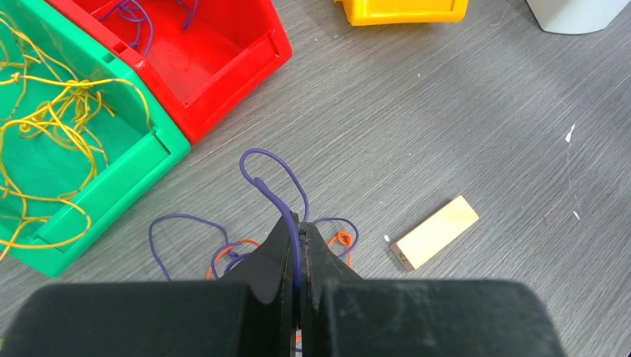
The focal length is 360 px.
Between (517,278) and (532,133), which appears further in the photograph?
(532,133)

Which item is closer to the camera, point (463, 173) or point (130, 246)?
point (130, 246)

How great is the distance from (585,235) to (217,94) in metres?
0.340

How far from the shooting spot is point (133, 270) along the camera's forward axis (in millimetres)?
247

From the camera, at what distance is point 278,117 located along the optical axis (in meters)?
0.315

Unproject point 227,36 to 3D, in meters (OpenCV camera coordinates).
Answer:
(-0.081, -0.131, 0.330)

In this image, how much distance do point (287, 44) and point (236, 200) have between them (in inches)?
5.37

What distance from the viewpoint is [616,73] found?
1.369 feet

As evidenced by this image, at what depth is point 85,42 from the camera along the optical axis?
0.718 feet

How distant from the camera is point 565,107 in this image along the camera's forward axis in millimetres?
383

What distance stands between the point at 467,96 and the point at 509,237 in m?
0.143

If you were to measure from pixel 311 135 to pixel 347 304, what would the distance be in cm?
28.5

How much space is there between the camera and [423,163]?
324 mm

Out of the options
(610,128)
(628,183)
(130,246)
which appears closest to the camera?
(130,246)

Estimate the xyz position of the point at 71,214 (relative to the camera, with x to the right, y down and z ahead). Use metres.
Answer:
(-0.146, 0.022, 0.210)

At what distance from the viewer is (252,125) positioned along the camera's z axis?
1.009 feet

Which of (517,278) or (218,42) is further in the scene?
(218,42)

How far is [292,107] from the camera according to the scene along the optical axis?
1.056 feet

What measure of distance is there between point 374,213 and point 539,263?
148mm

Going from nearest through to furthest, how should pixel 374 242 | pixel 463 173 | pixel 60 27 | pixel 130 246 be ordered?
pixel 60 27
pixel 130 246
pixel 374 242
pixel 463 173

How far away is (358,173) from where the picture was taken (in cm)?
30.8

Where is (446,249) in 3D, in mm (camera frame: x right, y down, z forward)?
(107, 58, 296)

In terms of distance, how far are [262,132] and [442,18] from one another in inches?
8.46
